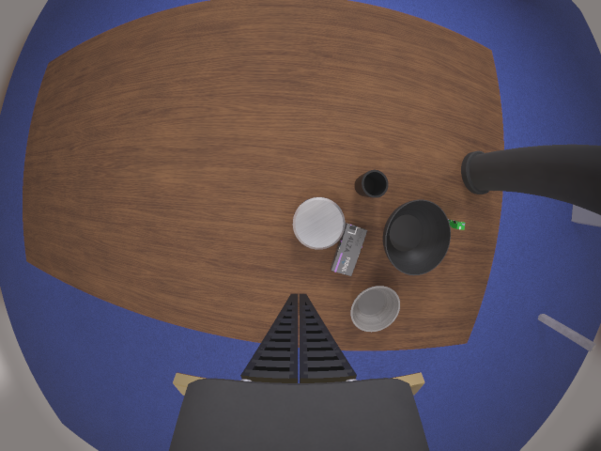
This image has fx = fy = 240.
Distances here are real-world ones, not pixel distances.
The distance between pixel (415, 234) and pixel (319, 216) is 187mm.
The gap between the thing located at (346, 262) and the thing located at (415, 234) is 29mm.
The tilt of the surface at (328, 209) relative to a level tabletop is 1°.
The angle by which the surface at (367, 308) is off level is 1°.
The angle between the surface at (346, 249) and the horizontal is 0°.
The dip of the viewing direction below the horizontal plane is 83°.
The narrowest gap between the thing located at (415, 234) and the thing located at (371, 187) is 33mm.
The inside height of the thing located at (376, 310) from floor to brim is 32mm.
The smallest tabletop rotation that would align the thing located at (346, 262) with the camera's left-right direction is 73°.
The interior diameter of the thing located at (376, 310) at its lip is 87mm.
